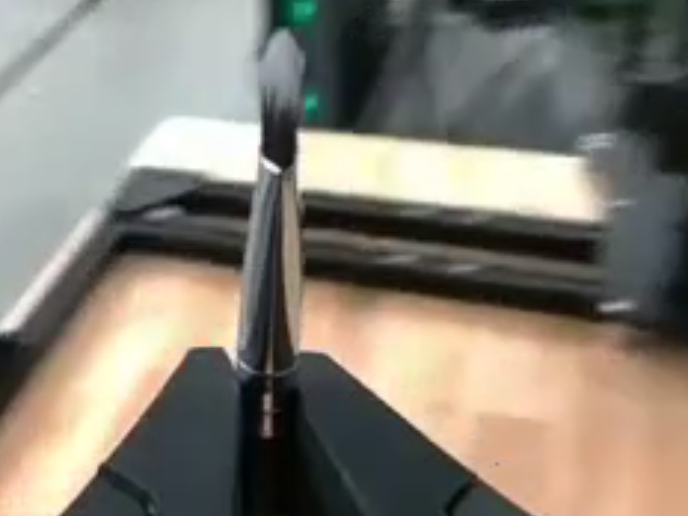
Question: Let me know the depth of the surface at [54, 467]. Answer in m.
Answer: approx. 0.486 m

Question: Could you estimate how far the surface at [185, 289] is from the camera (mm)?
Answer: approx. 609 mm

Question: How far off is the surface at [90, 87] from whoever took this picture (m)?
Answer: approx. 2.754 m

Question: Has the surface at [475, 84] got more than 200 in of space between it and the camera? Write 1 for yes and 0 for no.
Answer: 0

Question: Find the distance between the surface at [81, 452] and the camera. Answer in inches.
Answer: approx. 19.5 in

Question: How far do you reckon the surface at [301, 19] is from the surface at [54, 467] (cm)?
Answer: approx. 171.9 cm

